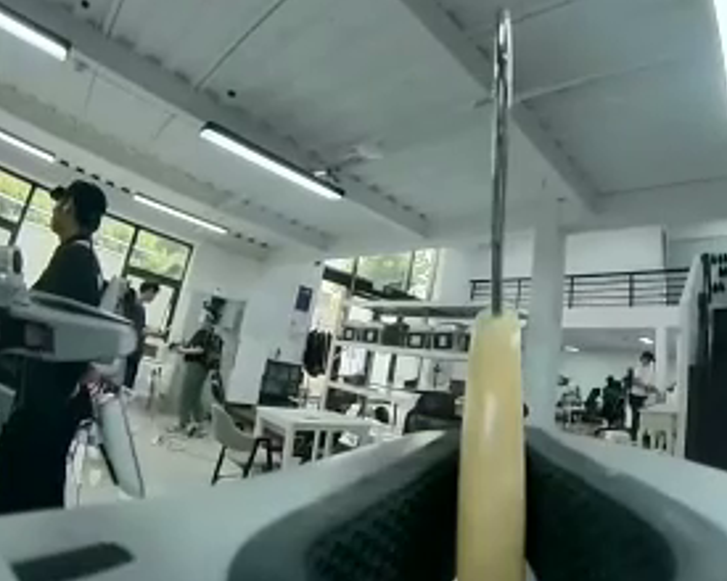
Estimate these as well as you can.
### what depth is point (x=321, y=62) at
Approximately 2.21 metres

### Estimate the distance that separates point (x=448, y=85) and point (x=633, y=80).
Approximately 1.07 metres

### distance from camera to point (x=162, y=378)?
Approximately 5.79 metres

### Quick one: point (x=633, y=80) or point (x=448, y=85), which is farther out from the camera?
Point (x=448, y=85)

### Is point (x=667, y=167) in front of point (x=363, y=204), as seen from the camera? Return a boolean.
True

